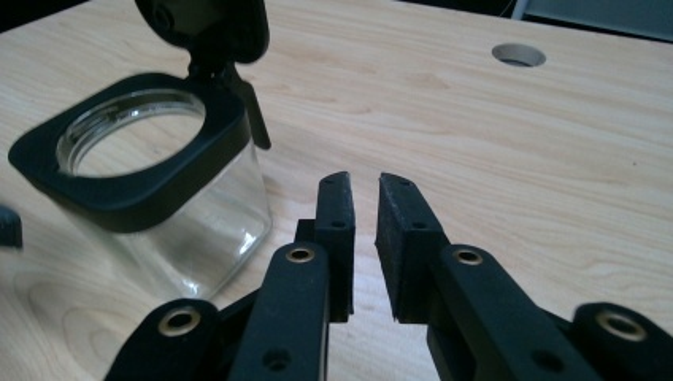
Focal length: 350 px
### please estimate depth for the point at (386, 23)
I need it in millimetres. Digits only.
387

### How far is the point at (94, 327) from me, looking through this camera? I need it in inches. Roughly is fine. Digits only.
7

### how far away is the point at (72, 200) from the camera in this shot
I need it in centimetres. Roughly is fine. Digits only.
11

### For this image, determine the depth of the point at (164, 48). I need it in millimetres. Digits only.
367

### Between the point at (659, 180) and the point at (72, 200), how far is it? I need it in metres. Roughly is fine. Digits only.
0.31

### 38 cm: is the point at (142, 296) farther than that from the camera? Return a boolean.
false

